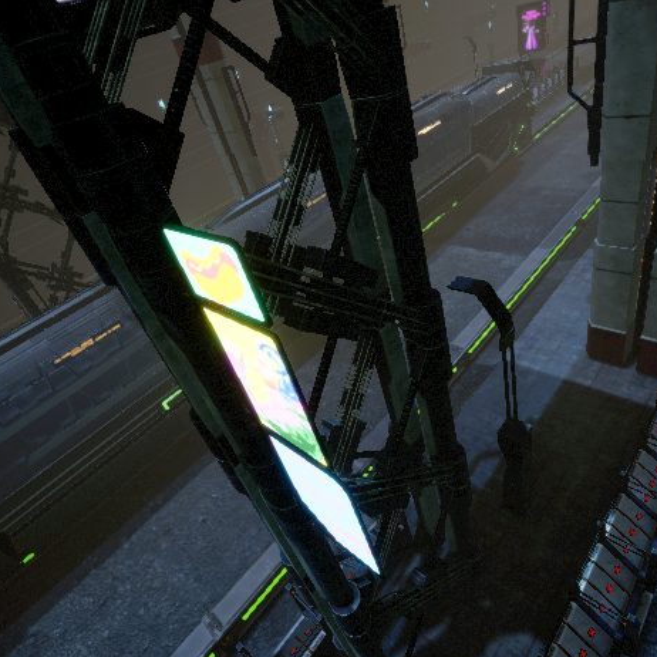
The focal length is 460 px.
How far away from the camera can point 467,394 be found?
45.4 ft

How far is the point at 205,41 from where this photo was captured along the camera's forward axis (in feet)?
53.4

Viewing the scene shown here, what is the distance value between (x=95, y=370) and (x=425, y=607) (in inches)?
385

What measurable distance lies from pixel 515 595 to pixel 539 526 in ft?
4.91

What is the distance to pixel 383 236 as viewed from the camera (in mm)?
5094

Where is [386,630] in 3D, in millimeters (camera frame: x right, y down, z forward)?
(1103, 5720, 8937)

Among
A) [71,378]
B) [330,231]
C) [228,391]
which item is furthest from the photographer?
[330,231]

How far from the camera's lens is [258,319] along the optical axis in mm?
2452

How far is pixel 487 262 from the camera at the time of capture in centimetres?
1976

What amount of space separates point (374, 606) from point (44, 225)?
88.7 ft

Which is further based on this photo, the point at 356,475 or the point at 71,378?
the point at 71,378

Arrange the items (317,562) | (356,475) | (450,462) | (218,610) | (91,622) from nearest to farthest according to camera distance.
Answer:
1. (317,562)
2. (356,475)
3. (450,462)
4. (218,610)
5. (91,622)

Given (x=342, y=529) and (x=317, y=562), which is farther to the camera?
(x=317, y=562)

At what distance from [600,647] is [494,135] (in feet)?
73.3

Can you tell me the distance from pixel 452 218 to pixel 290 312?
21750 millimetres

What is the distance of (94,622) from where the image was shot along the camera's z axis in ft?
38.9

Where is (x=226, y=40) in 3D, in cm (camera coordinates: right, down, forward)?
(-91, -259, 397)

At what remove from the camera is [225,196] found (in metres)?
33.2

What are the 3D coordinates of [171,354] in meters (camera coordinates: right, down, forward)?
(-1.40, 0.23, 4.12)

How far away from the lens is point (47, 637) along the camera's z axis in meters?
11.9

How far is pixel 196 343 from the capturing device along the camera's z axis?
3.39 metres

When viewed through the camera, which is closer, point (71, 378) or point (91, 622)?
point (91, 622)

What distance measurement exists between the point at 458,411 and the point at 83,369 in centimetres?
1051
